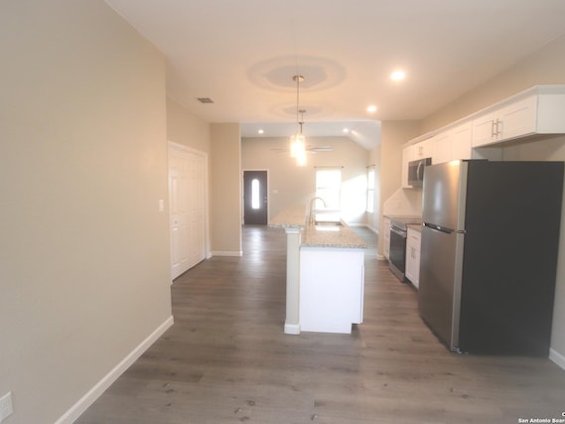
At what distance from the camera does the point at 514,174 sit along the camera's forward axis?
2248 millimetres

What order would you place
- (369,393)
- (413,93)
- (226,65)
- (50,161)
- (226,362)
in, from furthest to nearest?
(413,93), (226,65), (226,362), (369,393), (50,161)

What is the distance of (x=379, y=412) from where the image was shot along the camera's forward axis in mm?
1803

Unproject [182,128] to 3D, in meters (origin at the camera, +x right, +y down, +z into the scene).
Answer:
(-1.58, -1.32, 4.47)

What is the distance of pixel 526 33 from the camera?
2.26 m

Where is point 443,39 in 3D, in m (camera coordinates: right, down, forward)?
(1.37, -1.47, 2.38)

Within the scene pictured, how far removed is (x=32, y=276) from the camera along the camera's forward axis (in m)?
1.48

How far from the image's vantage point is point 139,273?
2.41 meters

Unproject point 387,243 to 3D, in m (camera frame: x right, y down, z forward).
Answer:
(1.96, 0.59, 5.21)

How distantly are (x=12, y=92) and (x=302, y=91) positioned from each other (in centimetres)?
294

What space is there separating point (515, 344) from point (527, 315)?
266 mm

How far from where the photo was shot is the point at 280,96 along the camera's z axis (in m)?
3.89

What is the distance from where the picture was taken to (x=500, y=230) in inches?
90.8

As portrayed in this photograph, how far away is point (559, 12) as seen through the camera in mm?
1985

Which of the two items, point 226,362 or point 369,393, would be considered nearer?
point 369,393

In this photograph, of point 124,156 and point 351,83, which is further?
point 351,83

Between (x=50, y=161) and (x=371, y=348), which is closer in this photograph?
(x=50, y=161)

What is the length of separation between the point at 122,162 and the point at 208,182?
3.34 m

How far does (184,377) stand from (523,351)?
2799mm

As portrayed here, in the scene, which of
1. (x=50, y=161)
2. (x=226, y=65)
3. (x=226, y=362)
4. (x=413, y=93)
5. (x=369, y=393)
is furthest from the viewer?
(x=413, y=93)

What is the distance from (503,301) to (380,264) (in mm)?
2795

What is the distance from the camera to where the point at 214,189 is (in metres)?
5.67

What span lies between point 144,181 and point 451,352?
3071 millimetres
